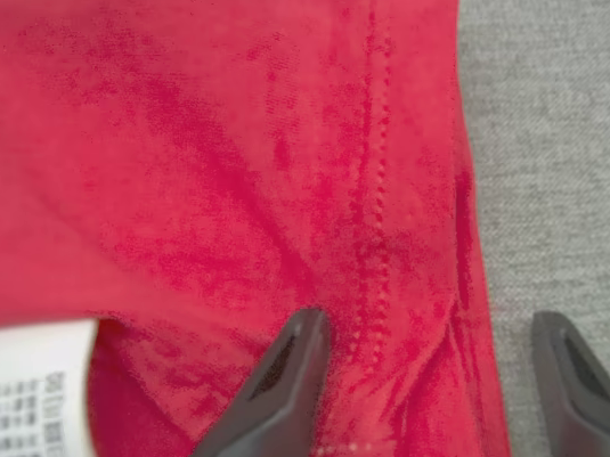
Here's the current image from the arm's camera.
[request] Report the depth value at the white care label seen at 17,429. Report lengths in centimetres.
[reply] Its depth is about 8.4 cm.
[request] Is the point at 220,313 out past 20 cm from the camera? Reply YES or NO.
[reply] NO.
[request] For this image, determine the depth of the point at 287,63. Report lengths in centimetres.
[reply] The camera is 11.0 cm from the point at 287,63.
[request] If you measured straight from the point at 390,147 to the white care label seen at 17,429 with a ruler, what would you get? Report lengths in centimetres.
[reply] Around 7.2 cm.
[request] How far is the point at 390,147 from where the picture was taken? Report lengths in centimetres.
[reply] 10.0 cm or so.
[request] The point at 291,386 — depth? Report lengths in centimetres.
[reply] The point at 291,386 sits about 8.3 cm away.
